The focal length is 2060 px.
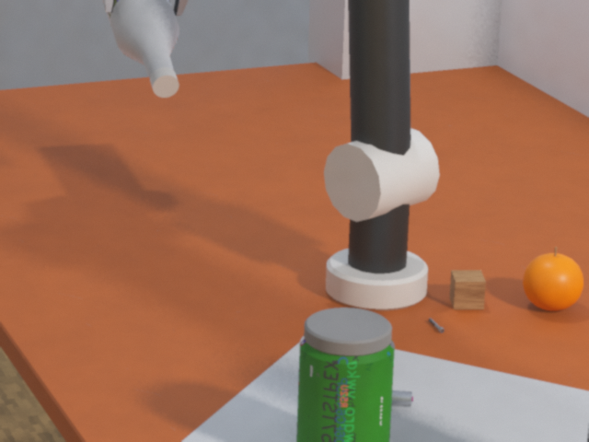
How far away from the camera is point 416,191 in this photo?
7.211ft

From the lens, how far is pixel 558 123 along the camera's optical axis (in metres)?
2.853

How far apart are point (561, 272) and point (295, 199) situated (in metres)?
0.447

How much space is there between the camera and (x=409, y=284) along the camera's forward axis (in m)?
2.209

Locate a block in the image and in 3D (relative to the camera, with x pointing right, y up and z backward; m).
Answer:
(467, 289), at (0.186, -0.074, -2.214)

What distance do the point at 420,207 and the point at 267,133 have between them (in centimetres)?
33.1

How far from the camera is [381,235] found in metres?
2.202

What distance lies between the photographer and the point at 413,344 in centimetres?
213.1

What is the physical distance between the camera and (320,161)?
267.0 cm

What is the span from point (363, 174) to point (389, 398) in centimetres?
39.0

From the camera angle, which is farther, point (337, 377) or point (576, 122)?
point (576, 122)

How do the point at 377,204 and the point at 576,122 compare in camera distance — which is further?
the point at 576,122

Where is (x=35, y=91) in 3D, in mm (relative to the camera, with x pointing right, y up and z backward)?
(-367, 183, -2918)

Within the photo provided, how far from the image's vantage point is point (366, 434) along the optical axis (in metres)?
1.824

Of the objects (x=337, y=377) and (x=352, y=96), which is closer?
(x=337, y=377)

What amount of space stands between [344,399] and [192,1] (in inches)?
107.54

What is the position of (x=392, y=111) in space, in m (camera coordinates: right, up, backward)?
(0.103, 0.114, -2.161)

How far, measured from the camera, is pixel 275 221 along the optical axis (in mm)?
2458
